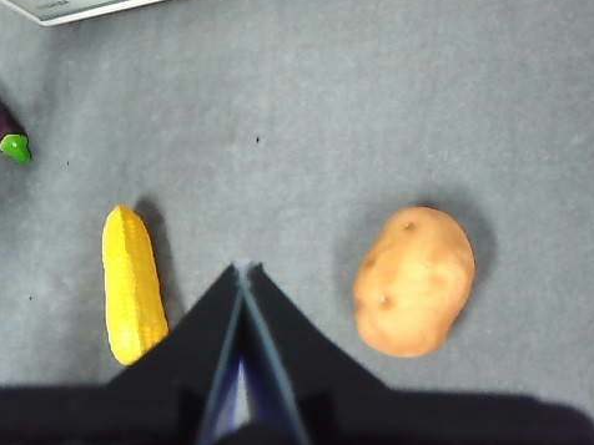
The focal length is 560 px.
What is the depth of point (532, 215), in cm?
35.5
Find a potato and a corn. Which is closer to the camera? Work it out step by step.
Potato: at (414, 279), depth ~ 32.5 cm
Corn: at (136, 325), depth ~ 43.2 cm
Comparison: 32.5 < 43.2
Answer: potato
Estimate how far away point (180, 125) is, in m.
0.509
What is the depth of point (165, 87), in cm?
52.9
